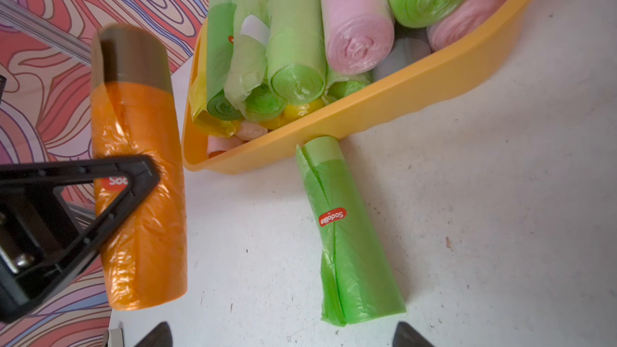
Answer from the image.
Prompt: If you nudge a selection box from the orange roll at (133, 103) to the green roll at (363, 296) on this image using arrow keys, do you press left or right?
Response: Right

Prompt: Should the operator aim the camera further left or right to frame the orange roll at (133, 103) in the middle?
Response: Left

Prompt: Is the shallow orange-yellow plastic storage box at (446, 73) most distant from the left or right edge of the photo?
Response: Left

